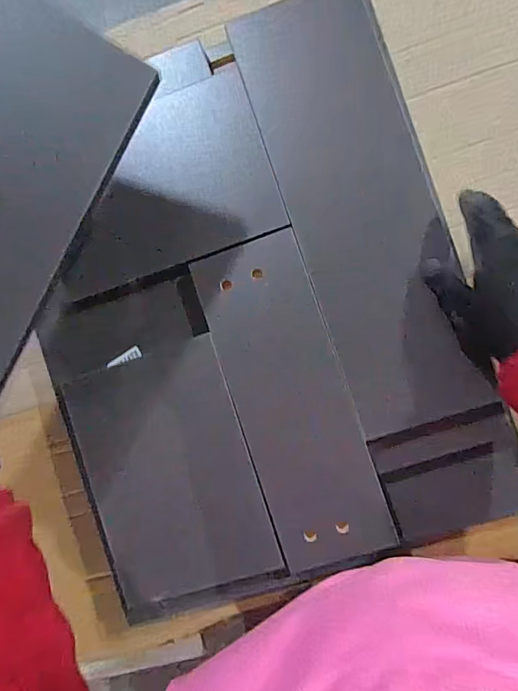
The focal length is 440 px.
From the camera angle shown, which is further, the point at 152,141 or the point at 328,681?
the point at 152,141

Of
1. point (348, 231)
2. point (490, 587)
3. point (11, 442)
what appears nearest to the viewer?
point (490, 587)

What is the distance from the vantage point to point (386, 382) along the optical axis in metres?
0.44

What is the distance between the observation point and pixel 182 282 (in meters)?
0.47

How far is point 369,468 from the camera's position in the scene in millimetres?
435

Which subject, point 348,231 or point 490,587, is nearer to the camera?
point 490,587

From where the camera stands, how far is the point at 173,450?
1.479 ft

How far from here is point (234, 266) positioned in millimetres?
454

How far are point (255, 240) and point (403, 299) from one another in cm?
16.0

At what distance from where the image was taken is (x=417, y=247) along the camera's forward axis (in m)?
0.43

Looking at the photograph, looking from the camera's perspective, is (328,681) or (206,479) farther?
(206,479)

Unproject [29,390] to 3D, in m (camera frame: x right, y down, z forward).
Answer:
(-0.271, 0.054, 0.513)

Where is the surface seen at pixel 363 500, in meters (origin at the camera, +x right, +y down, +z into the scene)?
(0.103, 0.154, 0.435)

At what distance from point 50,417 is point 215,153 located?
1.197ft

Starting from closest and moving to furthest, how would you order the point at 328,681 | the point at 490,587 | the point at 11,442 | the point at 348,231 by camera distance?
the point at 328,681, the point at 490,587, the point at 348,231, the point at 11,442

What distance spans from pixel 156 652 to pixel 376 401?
40.1 centimetres

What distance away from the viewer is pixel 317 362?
0.45 meters

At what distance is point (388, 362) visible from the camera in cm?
44.0

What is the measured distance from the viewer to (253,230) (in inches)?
17.85

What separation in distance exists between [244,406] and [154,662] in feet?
1.11

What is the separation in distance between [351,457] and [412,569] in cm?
18.8

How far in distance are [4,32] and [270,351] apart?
36.0 cm

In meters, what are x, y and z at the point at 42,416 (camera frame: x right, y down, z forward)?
(-0.262, 0.086, 0.526)
